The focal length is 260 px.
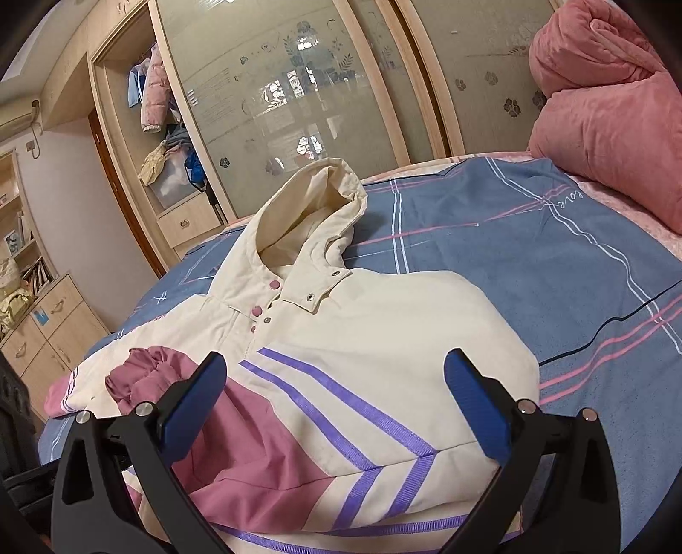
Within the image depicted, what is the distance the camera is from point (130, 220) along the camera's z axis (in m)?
1.798

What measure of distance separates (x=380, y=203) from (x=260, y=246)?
1.157 ft

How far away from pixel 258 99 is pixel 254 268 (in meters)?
0.836

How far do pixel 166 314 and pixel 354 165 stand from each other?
831mm

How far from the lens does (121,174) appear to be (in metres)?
1.012

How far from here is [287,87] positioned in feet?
2.614

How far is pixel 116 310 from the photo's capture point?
5.222 ft

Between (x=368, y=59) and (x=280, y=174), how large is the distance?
58.5cm

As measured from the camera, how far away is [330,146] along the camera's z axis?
92.2cm

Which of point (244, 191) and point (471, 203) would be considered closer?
point (471, 203)

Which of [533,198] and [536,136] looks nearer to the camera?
[533,198]

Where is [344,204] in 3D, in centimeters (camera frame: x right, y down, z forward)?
(1.4, -14.9, 51.8)

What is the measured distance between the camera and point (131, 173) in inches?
42.26

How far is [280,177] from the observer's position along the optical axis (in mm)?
1013

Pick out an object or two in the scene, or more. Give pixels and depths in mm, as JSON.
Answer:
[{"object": "bed", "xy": [533, 256], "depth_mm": 289}]

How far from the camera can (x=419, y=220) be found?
1.661 feet

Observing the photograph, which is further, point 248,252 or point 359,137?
point 359,137

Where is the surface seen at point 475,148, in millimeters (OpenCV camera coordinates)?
(537, -506, 830)
